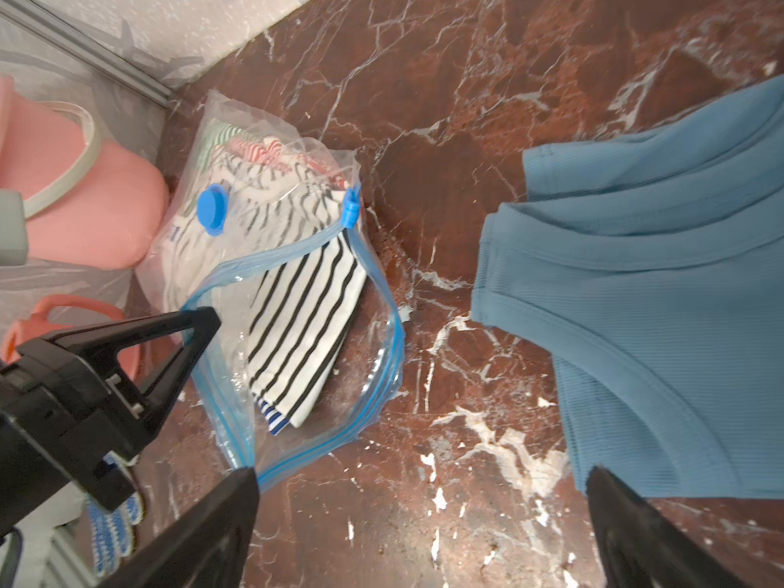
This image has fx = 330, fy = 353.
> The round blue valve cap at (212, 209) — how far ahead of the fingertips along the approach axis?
About 29 centimetres.
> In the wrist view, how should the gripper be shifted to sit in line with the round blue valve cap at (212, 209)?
Left by 22 centimetres, up by 0 centimetres.
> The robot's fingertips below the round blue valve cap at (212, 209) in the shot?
Yes.
